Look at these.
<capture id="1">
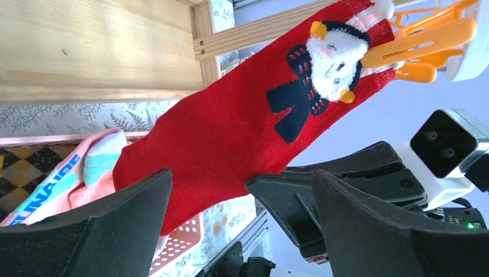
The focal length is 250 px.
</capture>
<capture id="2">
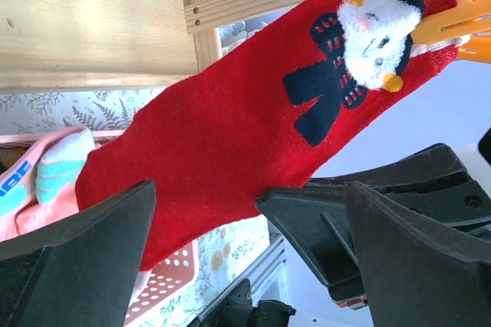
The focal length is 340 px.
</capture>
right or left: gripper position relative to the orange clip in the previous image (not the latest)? Left.
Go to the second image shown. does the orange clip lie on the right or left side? Right.
